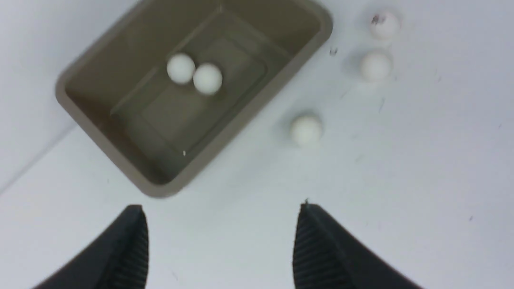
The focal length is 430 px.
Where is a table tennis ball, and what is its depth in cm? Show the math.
Location: (208, 75)
Opposite edges: (197, 68), (218, 89)
Span in the image = √((218 - 197)² + (89 - 68)²) = 30 px
Actual span ≈ 4.0 cm
Distance from the camera = focal length · actual span / span in the image = 430 · 4.0 / 30 = 57.3 cm
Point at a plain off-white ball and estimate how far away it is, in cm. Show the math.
Location: (305, 128)
Opposite edges: (290, 133), (322, 126)
Span in the image = √((322 - 290)² + (133 - 126)²) = 33 px
Actual span ≈ 4.0 cm
Distance from the camera = focal length · actual span / span in the image = 430 · 4.0 / 33 = 52.1 cm
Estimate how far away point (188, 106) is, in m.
0.602
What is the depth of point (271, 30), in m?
0.602
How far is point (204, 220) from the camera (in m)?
0.535
